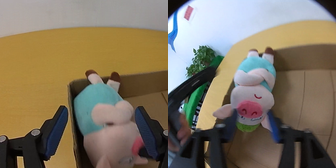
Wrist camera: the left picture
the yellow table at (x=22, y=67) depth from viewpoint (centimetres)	39.9
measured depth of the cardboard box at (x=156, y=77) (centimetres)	27.7
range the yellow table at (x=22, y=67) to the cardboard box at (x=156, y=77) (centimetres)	42.0
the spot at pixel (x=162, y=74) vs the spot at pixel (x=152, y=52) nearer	spot at pixel (x=162, y=74)
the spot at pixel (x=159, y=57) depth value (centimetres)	44.2
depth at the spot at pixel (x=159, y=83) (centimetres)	29.4
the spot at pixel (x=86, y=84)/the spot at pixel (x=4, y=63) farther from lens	spot at pixel (x=4, y=63)
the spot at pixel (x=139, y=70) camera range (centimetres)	38.4
